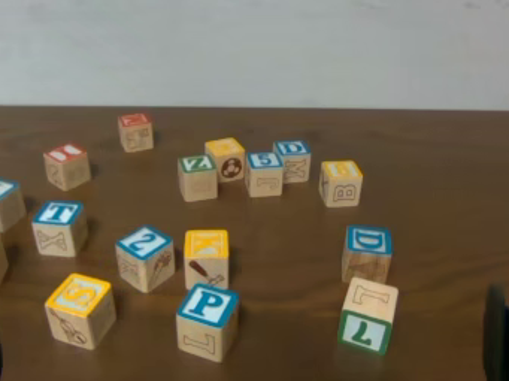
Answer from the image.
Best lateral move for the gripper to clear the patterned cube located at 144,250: right.
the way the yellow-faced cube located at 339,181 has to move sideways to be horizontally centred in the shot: left.
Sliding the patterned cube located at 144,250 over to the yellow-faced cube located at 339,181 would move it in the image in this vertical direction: up.
